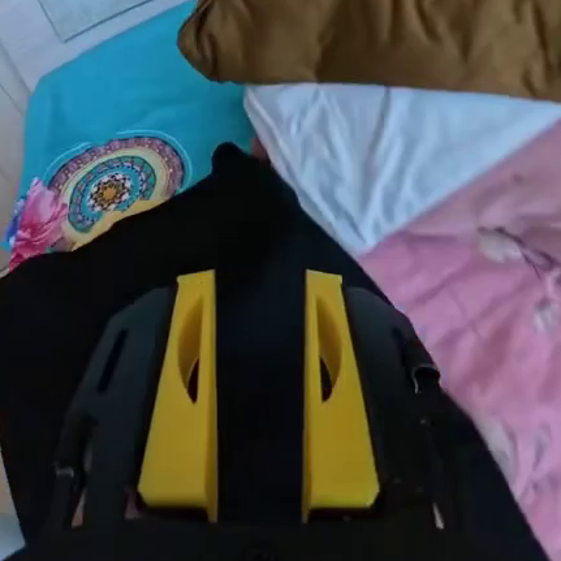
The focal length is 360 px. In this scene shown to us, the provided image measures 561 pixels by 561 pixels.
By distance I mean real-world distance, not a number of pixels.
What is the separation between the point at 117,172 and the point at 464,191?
391 millimetres

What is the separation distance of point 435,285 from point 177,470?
276 mm

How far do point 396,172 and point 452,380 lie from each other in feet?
0.528

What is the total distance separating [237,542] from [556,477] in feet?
0.929

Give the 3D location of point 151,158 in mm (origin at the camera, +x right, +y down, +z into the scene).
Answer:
(-160, -154, 422)

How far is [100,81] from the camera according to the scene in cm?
50.9

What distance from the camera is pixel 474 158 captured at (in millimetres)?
220

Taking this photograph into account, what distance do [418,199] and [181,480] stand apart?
9.87 inches

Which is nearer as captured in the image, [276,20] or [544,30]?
[544,30]

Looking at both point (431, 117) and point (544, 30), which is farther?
point (431, 117)

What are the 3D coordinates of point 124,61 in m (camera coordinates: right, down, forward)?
(-0.264, -0.376, 0.521)

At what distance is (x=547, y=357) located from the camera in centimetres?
24.2

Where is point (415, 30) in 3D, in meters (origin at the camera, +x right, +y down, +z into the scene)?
(0.084, -0.149, 0.181)

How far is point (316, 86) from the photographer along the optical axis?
0.256 m

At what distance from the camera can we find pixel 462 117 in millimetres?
208

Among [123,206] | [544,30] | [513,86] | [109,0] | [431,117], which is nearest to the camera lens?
[544,30]

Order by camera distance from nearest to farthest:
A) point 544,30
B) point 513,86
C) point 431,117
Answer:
1. point 544,30
2. point 513,86
3. point 431,117

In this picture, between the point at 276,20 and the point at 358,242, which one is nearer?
the point at 276,20

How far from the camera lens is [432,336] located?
0.899 feet

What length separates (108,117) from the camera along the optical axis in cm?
46.9

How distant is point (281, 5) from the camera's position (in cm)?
21.2

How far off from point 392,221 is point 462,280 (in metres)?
0.082

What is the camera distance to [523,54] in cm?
16.0
